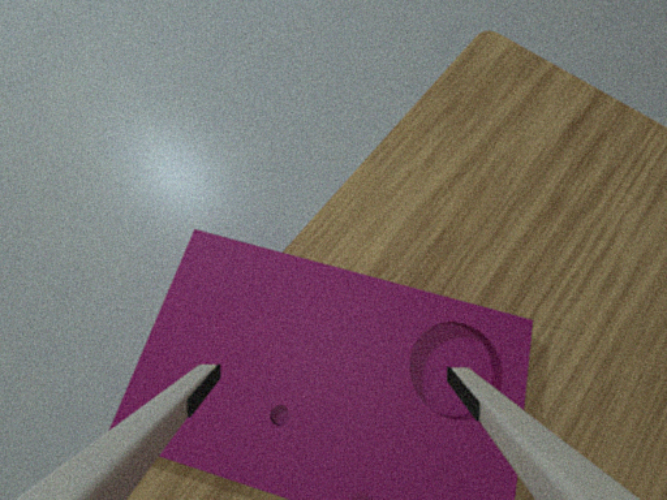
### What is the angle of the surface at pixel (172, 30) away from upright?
Roughly 90°

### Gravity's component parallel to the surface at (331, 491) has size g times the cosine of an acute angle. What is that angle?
Roughly 90°

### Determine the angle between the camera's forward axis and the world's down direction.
Roughly 17°

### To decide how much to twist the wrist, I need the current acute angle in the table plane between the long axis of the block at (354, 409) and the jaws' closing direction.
Roughly 15°

